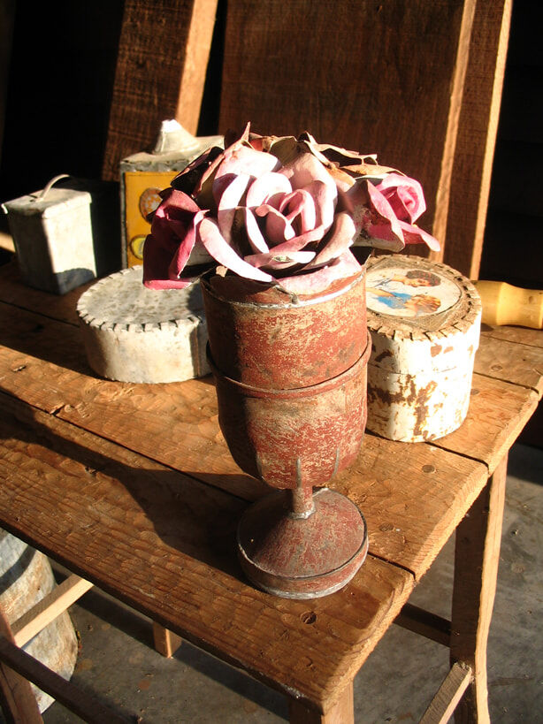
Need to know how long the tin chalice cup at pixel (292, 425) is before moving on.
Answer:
about 0.171 metres
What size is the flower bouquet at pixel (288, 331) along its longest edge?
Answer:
about 0.241 metres
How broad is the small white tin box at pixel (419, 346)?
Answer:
about 0.070 metres
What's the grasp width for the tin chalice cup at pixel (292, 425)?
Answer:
about 0.077 metres
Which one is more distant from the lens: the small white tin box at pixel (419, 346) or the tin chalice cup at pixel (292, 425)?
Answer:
the small white tin box
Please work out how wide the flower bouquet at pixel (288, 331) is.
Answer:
about 0.153 metres
